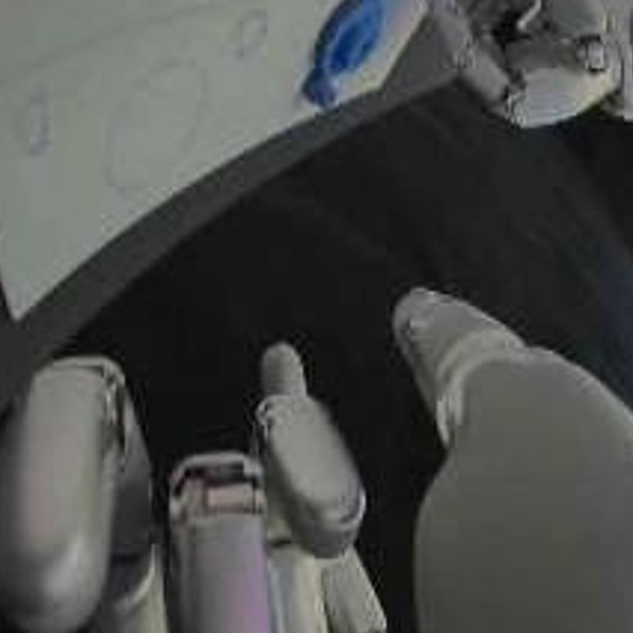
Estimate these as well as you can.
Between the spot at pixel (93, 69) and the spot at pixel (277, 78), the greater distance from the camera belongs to the spot at pixel (277, 78).
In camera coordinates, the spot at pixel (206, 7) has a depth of 16.5 cm.
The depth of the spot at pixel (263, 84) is 25.1 cm.
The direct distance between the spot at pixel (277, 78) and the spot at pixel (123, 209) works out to 11.9 cm.
